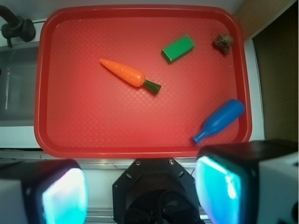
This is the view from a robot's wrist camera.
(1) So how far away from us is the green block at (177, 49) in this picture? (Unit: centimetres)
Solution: approx. 29.4 cm
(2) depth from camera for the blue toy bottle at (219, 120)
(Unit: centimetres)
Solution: approx. 27.3 cm
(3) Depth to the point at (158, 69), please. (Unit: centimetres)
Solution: approx. 30.4 cm
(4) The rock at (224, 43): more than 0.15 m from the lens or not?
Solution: yes
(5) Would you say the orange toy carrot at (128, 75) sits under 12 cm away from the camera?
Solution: no
